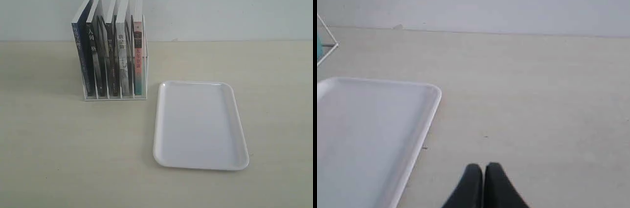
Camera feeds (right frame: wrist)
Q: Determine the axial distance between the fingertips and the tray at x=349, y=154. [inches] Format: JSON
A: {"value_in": 8.9}
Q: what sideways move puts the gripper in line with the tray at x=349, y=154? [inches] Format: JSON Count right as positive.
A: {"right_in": -6.2}
